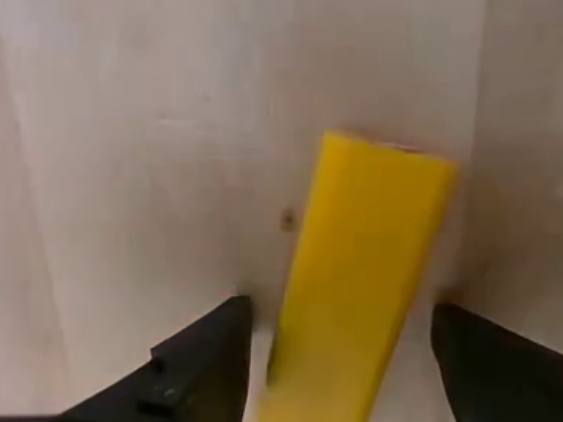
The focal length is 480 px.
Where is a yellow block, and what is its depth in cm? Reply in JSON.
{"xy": [380, 188], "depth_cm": 8.8}
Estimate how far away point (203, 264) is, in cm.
10.5
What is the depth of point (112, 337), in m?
0.11
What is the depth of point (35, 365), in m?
0.12
